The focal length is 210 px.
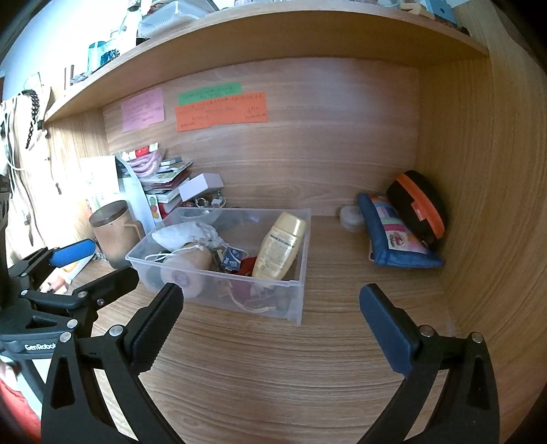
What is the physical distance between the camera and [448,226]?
0.806 feet

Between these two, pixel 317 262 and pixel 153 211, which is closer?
pixel 317 262

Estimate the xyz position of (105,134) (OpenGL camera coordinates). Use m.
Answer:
(-0.474, 0.268, -0.427)

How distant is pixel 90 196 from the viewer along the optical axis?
0.34 m

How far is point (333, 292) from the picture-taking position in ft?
0.94

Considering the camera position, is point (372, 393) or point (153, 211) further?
point (153, 211)

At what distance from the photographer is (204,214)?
1.254 feet

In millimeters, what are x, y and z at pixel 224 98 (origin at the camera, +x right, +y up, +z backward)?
(-92, 262, -365)

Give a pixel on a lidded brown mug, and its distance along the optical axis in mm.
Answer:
(114,232), 304 mm

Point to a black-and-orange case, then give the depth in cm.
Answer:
[418, 204], 26.5 cm

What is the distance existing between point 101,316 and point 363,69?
63.8 cm

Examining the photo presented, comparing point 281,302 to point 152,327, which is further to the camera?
point 281,302

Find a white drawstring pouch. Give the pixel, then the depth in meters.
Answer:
(184, 234), 0.301 meters

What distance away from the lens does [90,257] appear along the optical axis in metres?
0.36

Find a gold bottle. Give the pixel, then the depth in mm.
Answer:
(281,246), 275 mm

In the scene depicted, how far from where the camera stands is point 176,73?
310 mm

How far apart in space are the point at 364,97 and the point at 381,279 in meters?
0.33

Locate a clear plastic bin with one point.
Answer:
(301,301)

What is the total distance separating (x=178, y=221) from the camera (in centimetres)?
39.2

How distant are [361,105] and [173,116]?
1.320ft

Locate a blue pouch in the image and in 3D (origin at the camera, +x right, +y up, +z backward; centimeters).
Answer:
(392,239), at (18.5, -1.9, -27.8)

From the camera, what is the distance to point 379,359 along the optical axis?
0.602 feet

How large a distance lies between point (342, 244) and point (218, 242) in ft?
0.73
